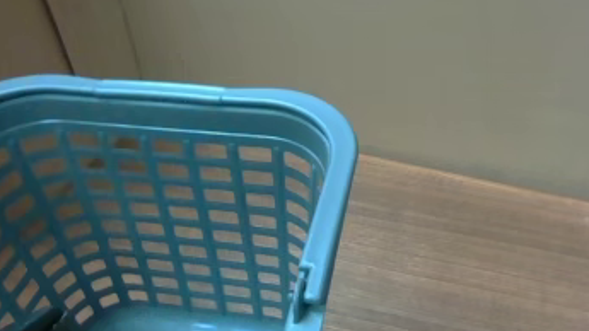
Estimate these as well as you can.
Query: Is point [407, 302] more than 98 centimetres from where the picture was taken?
Result: No
Query: For this image, determine the depth of point [210, 217]. I need it in cm. Just the number.
Result: 47.1
Query: What's the depth to point [543, 255]? I need it in cm. Just the number.
Result: 61.1
Query: What's the range from the camera to point [350, 152]? I need it in cm. Just the number.
Result: 34.4
Query: How much distance separates the camera from point [154, 292]? I need it in cm. Just the number.
Result: 55.5
Query: distance camera point [246, 330]
I need it in cm. Just the number.
Result: 54.5
Query: How far is point [555, 137] from me, looking through this camera? I need it in cm. Just the number.
Result: 64.6
